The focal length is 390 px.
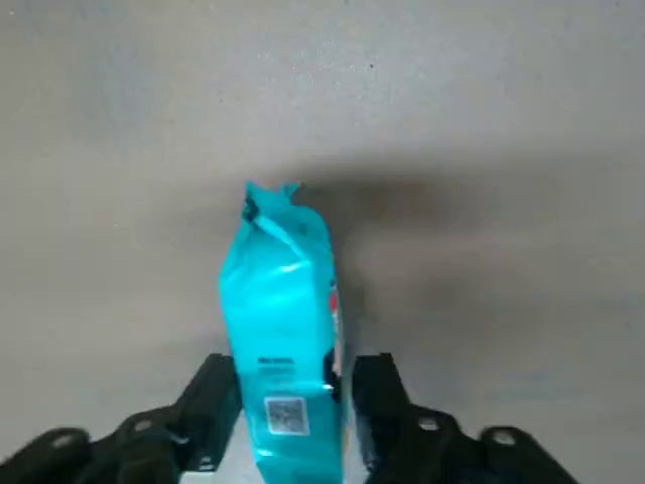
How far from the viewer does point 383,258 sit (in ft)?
0.557

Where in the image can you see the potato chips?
(284, 334)

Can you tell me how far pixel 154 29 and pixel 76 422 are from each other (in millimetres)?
206

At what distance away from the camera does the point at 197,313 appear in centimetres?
18.7

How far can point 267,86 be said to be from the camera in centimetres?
15.6

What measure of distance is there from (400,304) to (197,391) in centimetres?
9.5

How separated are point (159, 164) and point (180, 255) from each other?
42 millimetres

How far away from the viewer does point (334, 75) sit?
0.501 ft

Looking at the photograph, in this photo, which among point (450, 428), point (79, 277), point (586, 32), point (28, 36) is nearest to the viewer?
point (450, 428)

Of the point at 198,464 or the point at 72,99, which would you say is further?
the point at 72,99

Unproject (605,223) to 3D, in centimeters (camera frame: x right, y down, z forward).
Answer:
(11.3, -0.9, 15.6)

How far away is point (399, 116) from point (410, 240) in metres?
0.051

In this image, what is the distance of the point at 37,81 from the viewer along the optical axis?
0.544ft

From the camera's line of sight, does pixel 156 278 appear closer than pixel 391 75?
No

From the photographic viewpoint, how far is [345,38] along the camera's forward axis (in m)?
0.149

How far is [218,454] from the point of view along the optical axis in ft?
0.347

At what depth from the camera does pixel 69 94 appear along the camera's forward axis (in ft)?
0.544

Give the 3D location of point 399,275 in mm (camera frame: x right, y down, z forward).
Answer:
(32, 13, 171)
